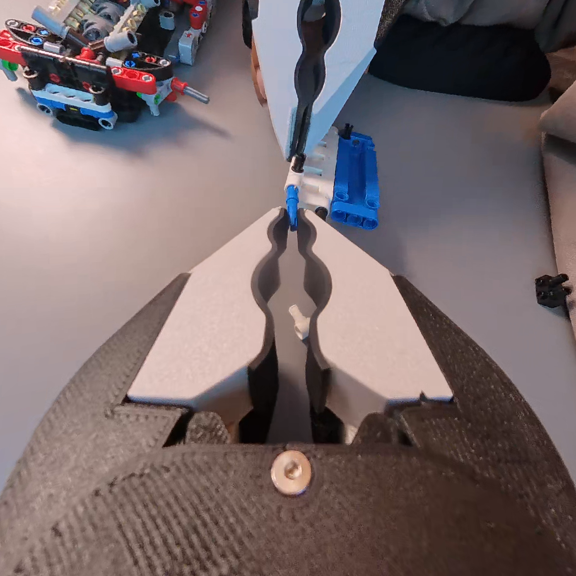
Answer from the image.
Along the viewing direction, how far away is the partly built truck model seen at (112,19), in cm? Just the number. 17.3
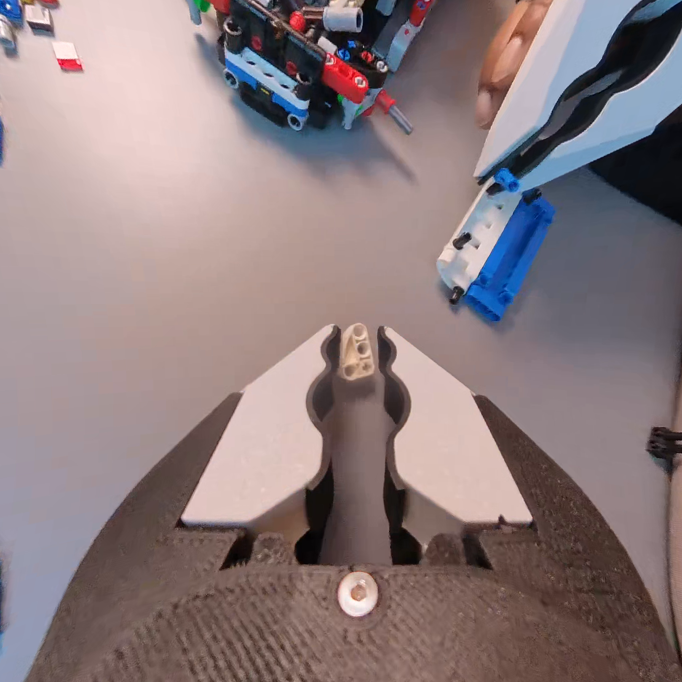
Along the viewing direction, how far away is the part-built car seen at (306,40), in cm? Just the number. 14.7
